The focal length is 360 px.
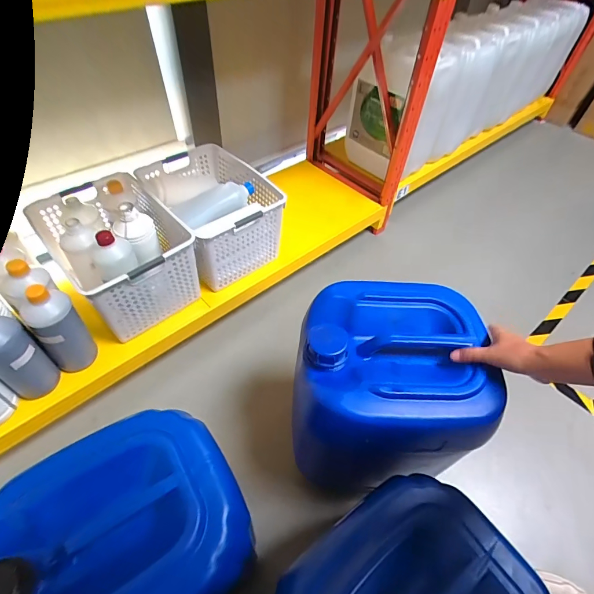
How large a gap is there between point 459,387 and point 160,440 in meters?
0.42

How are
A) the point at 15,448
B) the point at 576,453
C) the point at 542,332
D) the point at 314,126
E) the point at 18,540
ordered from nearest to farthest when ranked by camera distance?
the point at 18,540 → the point at 15,448 → the point at 576,453 → the point at 542,332 → the point at 314,126

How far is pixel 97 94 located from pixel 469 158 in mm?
1548

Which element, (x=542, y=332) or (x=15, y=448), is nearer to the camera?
(x=15, y=448)

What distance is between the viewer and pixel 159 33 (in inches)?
37.72

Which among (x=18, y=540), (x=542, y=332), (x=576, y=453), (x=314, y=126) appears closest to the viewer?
(x=18, y=540)

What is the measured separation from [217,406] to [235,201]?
0.54 meters

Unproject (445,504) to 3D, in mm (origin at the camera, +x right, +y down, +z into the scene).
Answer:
(188, 263, 457)

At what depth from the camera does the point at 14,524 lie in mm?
426

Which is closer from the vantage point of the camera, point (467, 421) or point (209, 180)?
point (467, 421)

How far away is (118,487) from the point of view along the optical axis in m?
0.45

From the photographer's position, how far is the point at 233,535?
0.45 m

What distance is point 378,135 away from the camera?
127.4cm

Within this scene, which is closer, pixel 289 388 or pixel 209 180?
pixel 289 388

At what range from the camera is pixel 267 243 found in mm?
983

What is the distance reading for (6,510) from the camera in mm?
430

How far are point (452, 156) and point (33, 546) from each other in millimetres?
1760

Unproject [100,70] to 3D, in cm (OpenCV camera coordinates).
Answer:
(-47.5, -54.8, 87.1)

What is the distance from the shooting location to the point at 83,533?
422 mm

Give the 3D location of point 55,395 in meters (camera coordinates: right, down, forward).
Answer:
(-0.516, 0.211, 0.772)

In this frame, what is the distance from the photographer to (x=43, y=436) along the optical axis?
0.77m

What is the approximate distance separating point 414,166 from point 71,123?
1.25 meters

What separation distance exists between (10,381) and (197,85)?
889mm
